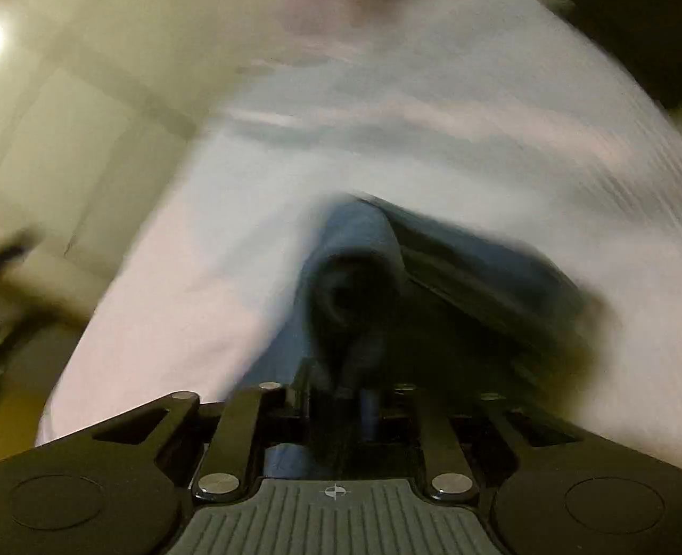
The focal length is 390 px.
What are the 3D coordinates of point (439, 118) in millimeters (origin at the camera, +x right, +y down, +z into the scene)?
(96, -152, 345)

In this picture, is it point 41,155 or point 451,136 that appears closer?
point 451,136

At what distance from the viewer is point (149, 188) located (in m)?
1.665

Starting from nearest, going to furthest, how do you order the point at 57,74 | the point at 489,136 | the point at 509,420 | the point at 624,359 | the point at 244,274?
1. the point at 509,420
2. the point at 624,359
3. the point at 489,136
4. the point at 244,274
5. the point at 57,74

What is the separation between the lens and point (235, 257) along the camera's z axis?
56.7 cm

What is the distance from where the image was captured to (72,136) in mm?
1382

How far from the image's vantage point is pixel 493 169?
0.894 feet

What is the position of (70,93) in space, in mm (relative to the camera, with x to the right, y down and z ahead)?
(-1201, -829, 1289)

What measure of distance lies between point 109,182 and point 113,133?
0.235 metres

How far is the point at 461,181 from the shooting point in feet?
0.971

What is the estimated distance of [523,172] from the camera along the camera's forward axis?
0.822 feet

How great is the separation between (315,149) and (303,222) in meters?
0.123

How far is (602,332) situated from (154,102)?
185.1 cm

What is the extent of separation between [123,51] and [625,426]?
194.2cm

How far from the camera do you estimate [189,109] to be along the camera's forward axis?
1.589 metres

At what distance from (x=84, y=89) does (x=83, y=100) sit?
5.3 centimetres

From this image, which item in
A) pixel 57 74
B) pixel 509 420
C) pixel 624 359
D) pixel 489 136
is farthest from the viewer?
pixel 57 74

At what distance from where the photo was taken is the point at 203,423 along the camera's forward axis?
0.082 metres

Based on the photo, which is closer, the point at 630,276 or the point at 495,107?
the point at 630,276

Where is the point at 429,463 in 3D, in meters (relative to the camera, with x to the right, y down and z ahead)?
(0.016, 0.033, 0.063)

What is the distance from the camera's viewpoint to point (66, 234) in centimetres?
154.7

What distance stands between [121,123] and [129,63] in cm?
28.3

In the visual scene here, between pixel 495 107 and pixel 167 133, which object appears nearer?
pixel 495 107
